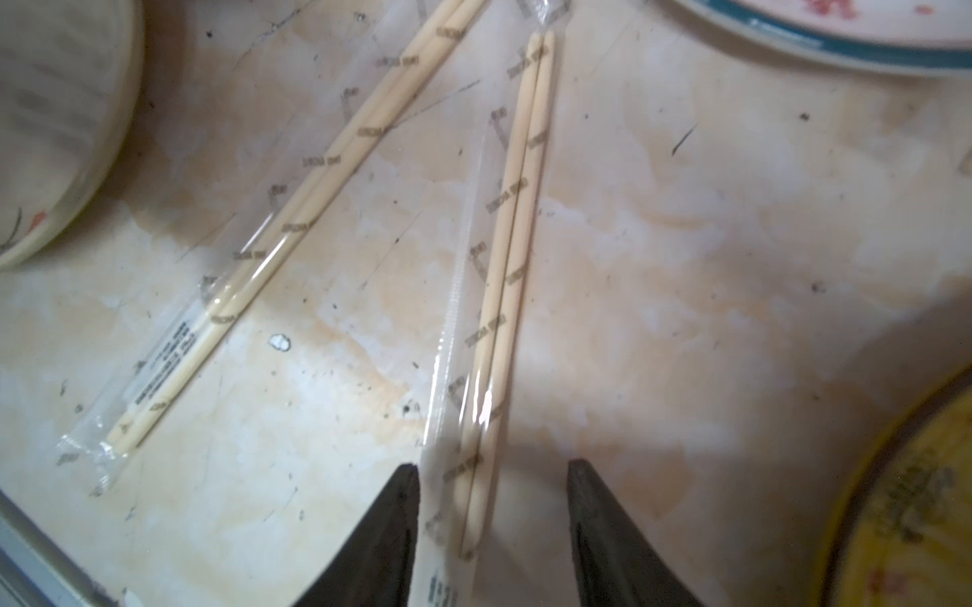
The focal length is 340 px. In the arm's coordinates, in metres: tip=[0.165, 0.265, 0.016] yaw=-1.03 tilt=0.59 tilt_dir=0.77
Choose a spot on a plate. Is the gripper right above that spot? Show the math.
Plate: at (858, 28)
Going straight down, the gripper lands at: (496, 478)
Error right in the picture ≈ 0.091 m
Error up in the picture ≈ 0.111 m
Picture right, in the arm's axes = (cos(yaw), sin(yaw)) = (cos(-1.03), sin(-1.03)) = (0.515, -0.857)
Picture up, in the arm's axes = (-sin(yaw), cos(yaw)) = (0.857, 0.515)
Move = error right × picture right + error up × picture up = 0.091 × (0.515, -0.857) + 0.111 × (0.857, 0.515) = (0.142, -0.021) m
New position = tip + move = (0.165, 0.265) + (0.142, -0.021) = (0.307, 0.244) m
Distance to move = √(0.142² + (-0.021)²) = 0.144 m
Lined up (within 0.02 m)? 0.144 ≥ 0.02, so no
